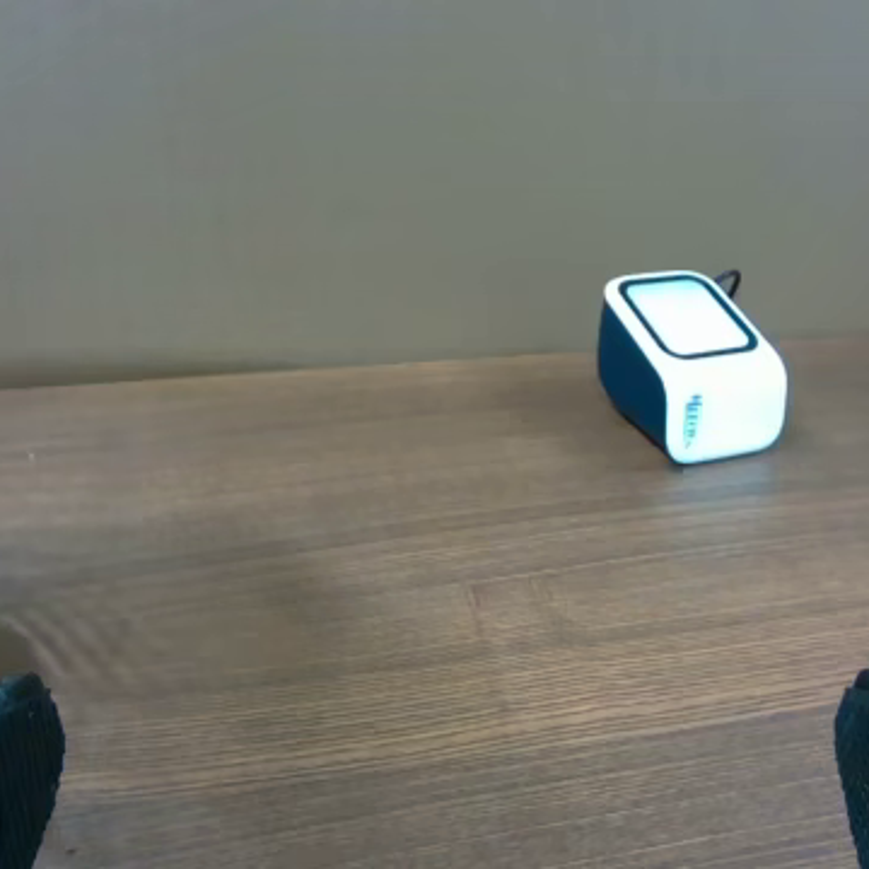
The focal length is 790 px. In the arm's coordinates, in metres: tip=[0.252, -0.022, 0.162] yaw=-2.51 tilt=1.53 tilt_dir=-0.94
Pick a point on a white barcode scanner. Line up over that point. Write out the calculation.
White barcode scanner: at (689, 365)
Spot straight below the gripper: below the image
Offset right in the image ≈ 0.144 m
Offset up in the image ≈ 0.371 m
Image right, in the arm's axes = (cos(yaw), sin(yaw)) = (cos(-2.51), sin(-2.51)) = (-0.807, -0.590)
Image up, in the arm's axes = (-sin(yaw), cos(yaw)) = (0.590, -0.807)
Move = offset right × image right + offset up × image up = 0.144 × (-0.807, -0.590) + 0.371 × (0.590, -0.807) = (0.103, -0.384) m
Goal = tip + move = (0.252, -0.022) + (0.103, -0.384) = (0.355, -0.406) m
Length of the move = √(0.103² + (-0.384)²) = 0.398 m
Lined up before the move (within 0.02 m)? 0.398 ≥ 0.02, so no
